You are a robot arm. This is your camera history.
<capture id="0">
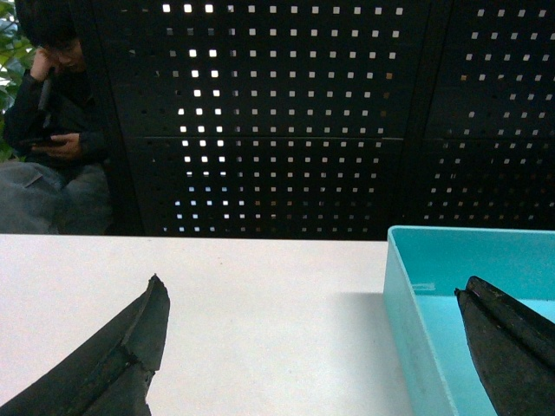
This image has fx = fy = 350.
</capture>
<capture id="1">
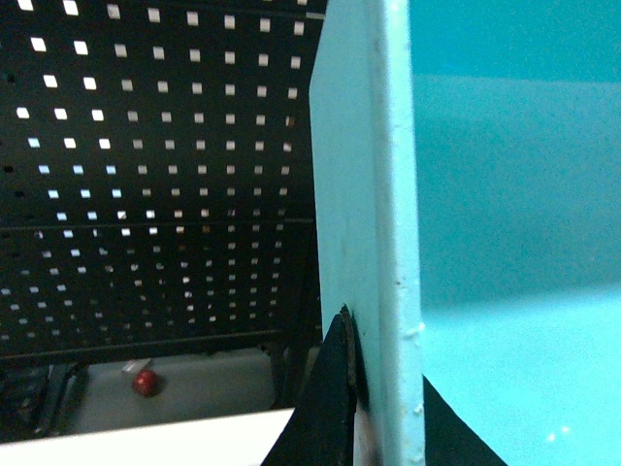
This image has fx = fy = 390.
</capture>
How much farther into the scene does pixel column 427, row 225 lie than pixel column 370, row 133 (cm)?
10.5 cm
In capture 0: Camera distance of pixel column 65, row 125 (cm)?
110.8 cm
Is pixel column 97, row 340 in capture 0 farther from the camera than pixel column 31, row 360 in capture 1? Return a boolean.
False
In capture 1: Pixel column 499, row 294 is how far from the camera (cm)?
17.1 cm
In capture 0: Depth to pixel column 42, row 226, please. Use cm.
91.8 cm
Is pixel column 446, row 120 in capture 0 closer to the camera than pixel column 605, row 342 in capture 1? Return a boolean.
False
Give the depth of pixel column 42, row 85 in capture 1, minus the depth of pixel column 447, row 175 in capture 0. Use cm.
-39.2 cm
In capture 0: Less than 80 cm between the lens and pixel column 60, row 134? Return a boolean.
False
